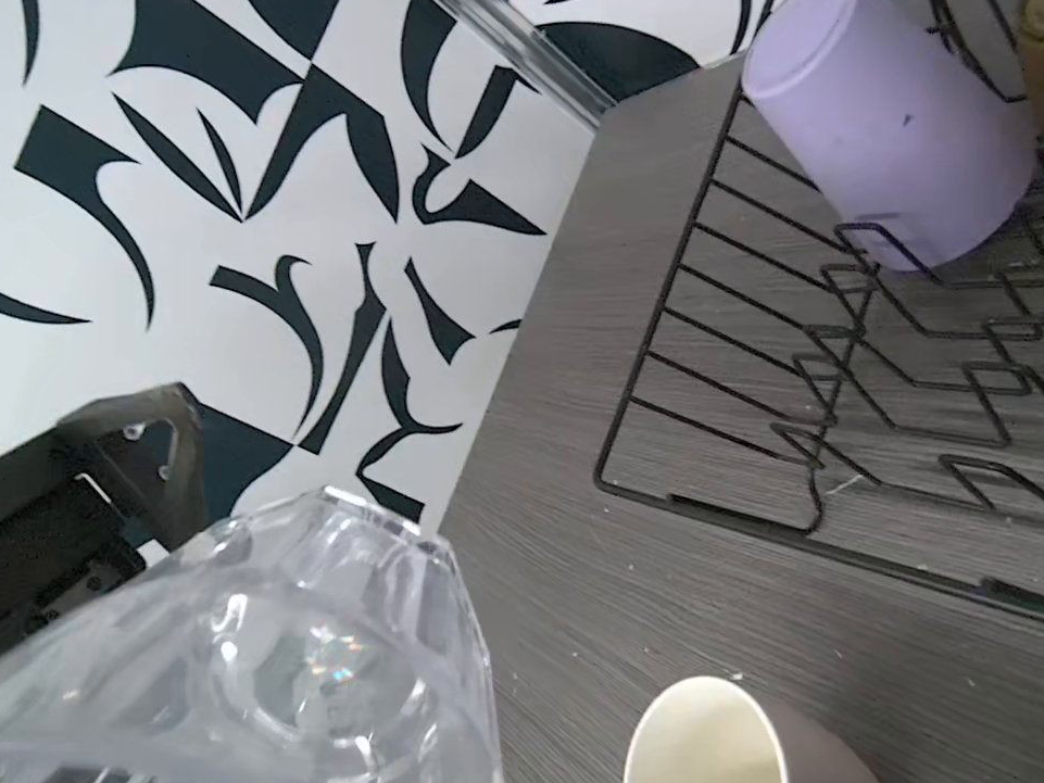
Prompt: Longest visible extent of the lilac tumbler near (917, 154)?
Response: 146 millimeters

